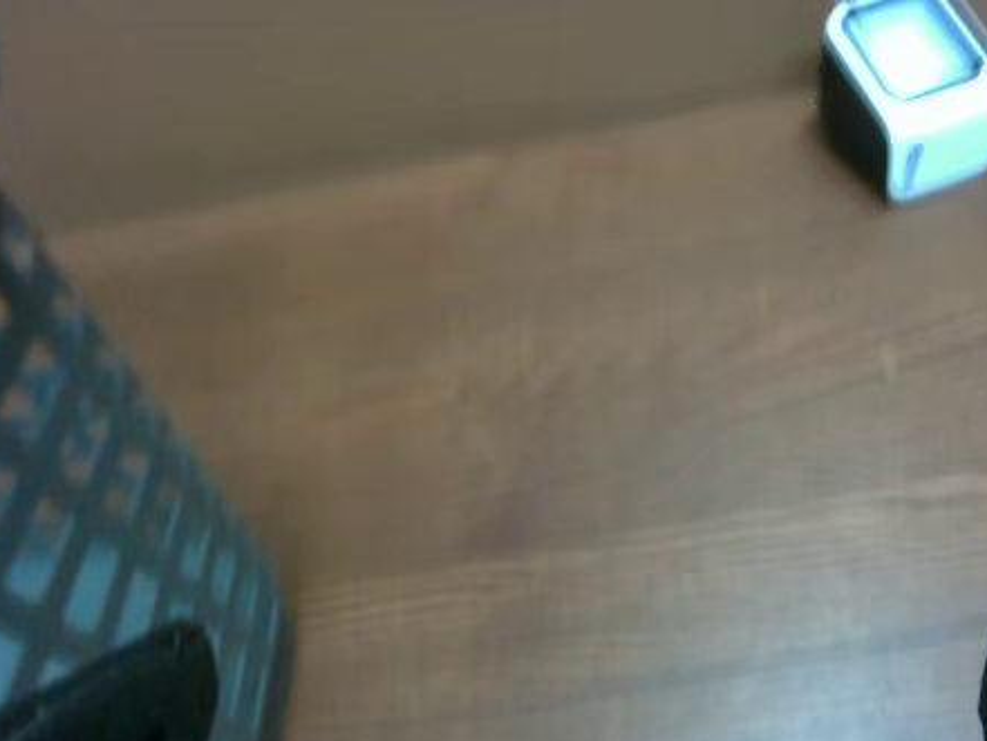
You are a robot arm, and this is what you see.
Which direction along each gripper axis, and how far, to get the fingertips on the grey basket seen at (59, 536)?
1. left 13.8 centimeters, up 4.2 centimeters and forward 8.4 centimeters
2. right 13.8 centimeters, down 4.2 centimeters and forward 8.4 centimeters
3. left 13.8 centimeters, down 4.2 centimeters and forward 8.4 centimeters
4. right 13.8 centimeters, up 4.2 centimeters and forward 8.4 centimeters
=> 3
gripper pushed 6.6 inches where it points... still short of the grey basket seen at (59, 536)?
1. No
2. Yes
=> 1
